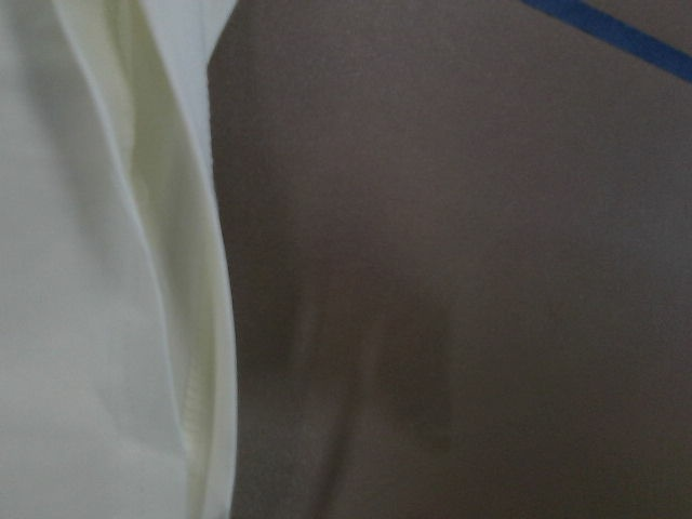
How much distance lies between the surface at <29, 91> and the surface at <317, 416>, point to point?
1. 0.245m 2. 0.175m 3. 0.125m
3
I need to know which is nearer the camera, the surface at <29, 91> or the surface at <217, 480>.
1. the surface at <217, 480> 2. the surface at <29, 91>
2
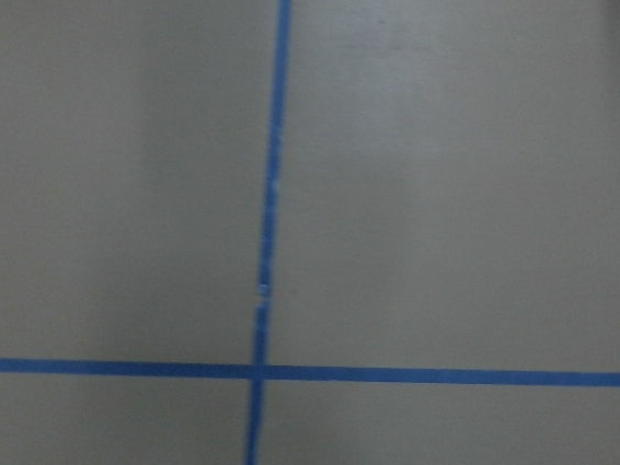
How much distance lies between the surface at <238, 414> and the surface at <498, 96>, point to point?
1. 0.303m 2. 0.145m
1
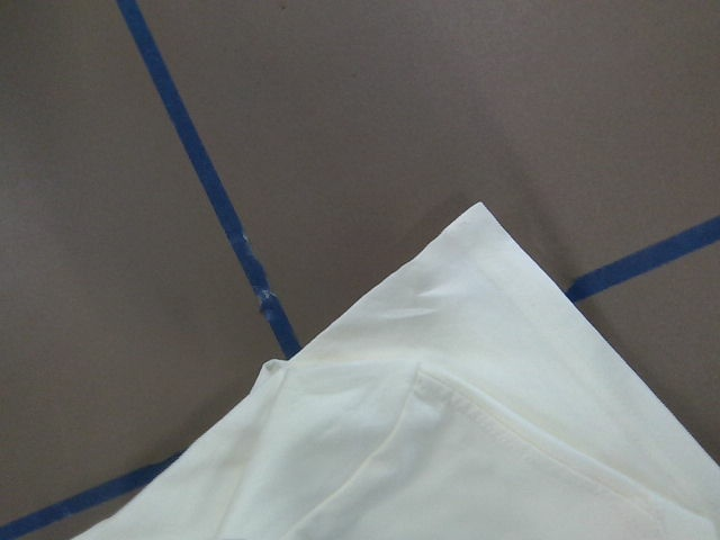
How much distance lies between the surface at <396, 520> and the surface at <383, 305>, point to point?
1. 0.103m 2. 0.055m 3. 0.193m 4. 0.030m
1
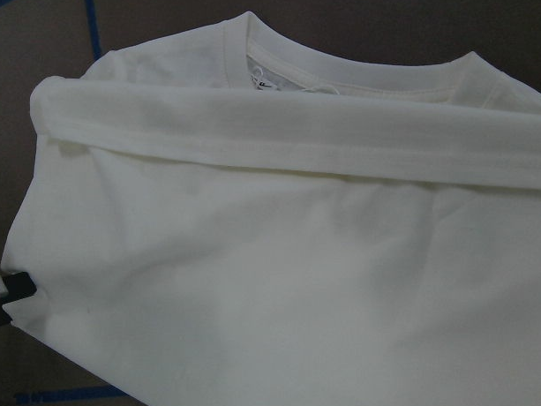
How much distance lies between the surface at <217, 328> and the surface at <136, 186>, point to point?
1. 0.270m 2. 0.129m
2
